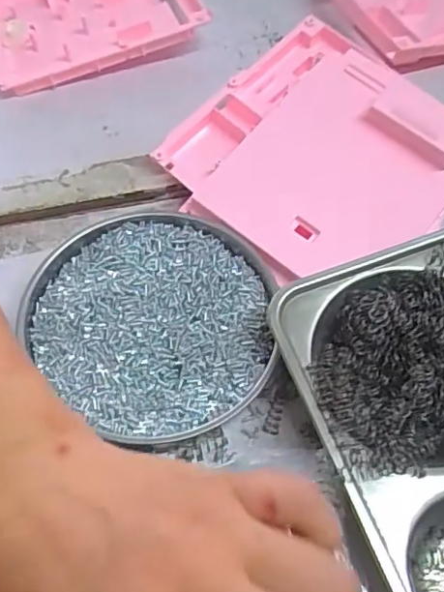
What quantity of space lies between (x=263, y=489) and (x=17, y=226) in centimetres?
24.6

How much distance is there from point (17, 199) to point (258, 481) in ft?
0.824

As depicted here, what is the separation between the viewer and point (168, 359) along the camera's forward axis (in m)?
0.309

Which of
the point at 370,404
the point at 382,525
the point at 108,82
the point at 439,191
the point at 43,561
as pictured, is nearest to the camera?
the point at 43,561

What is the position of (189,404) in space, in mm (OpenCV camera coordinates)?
(-17, 55, 290)

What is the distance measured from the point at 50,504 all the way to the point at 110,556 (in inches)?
1.06

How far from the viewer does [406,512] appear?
245mm

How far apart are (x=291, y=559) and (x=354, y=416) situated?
104mm

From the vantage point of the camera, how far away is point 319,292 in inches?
11.42

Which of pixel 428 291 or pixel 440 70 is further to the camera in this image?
pixel 440 70

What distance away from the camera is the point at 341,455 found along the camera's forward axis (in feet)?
0.822

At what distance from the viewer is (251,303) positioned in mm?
318

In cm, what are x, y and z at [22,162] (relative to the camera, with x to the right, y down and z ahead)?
(-13.1, -8.7, 37.7)

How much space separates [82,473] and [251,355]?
0.132m

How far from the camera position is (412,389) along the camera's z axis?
0.268m

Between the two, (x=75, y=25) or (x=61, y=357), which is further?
(x=75, y=25)

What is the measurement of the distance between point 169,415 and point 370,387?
9.8 centimetres

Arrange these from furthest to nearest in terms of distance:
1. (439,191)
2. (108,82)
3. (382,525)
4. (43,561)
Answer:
(108,82)
(439,191)
(382,525)
(43,561)

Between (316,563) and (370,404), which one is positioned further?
(370,404)

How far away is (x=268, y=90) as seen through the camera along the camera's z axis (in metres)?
0.395

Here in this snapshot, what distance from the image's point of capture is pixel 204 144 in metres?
0.380

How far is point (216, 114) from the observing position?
1.248 feet

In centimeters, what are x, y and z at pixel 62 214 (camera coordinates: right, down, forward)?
(-10.0, -5.1, 36.2)
